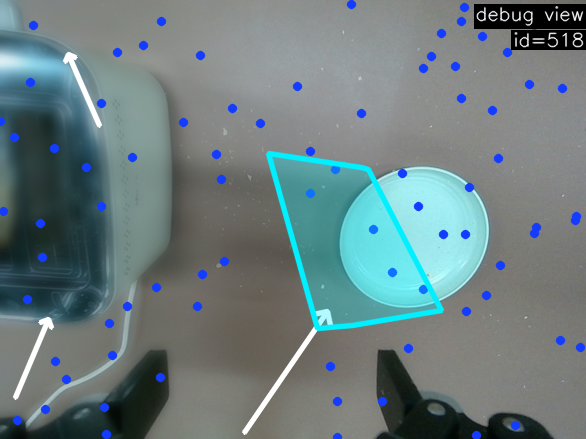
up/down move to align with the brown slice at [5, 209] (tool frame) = up by 6.3 cm
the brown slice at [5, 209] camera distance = 29.6 cm
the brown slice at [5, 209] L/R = left
